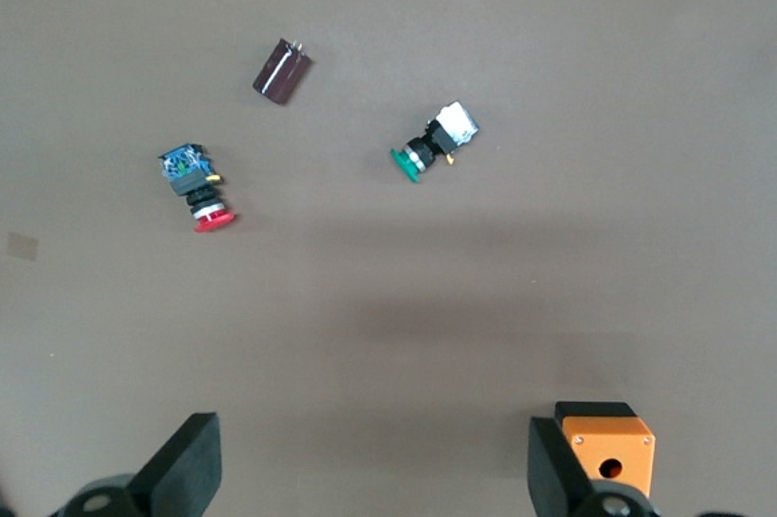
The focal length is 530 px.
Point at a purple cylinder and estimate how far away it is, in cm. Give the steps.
Pixel: (288, 64)
Opposite edges: (266, 97), (299, 45)
Size in pixels = √((299 - 266)² + (97 - 45)²) = 62 px
Actual size ≈ 5.4 cm
Depth = focal length · actual size / size in pixels = 530 · 5.4 / 62 = 46.2 cm
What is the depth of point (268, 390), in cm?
54.5
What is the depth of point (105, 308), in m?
0.53
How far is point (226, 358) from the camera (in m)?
0.54
